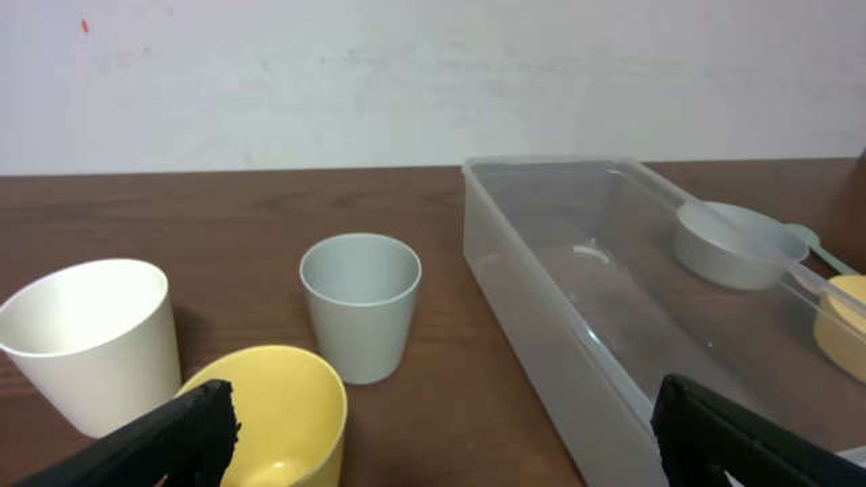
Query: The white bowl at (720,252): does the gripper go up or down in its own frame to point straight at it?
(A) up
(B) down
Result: B
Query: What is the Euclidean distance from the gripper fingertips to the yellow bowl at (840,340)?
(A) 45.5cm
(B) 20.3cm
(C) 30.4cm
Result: C
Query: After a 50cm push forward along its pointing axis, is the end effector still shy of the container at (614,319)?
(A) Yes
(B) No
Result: B
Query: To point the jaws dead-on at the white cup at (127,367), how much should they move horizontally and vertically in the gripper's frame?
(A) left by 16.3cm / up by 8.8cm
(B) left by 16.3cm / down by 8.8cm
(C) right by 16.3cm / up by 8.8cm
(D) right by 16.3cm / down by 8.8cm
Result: B
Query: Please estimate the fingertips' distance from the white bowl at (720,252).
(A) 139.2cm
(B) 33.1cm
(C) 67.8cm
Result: B
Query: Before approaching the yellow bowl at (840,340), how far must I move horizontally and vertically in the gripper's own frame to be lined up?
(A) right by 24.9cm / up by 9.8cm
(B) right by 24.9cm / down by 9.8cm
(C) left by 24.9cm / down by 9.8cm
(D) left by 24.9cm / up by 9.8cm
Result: B
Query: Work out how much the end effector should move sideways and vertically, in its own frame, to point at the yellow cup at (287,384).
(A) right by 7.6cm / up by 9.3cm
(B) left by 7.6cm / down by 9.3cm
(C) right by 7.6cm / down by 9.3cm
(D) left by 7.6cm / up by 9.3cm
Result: B
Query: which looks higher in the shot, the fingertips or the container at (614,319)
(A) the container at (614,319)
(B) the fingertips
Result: A
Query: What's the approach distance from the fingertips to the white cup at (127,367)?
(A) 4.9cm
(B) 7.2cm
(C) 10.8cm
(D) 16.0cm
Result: C
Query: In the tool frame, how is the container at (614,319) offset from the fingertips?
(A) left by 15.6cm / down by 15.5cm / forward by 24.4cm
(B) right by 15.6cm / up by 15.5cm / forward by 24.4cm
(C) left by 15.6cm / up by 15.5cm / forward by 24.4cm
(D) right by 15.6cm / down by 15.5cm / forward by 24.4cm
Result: D
